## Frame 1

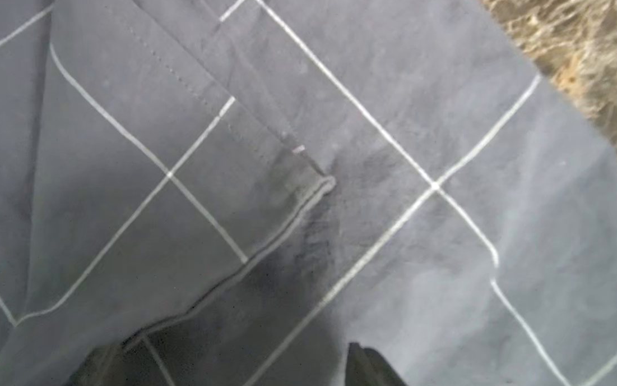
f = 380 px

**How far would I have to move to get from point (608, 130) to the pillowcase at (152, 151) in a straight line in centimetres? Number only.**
16.3

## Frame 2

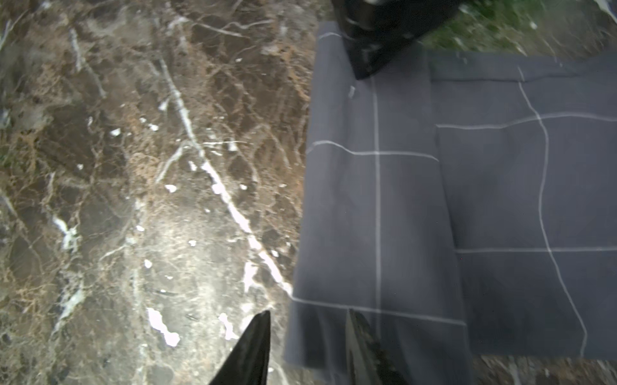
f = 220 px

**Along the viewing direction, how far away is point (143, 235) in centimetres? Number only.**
16.9

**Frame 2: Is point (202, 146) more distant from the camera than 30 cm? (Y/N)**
N

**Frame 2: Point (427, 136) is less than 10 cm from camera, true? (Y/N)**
N

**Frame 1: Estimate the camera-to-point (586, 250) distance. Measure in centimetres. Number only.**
14.6

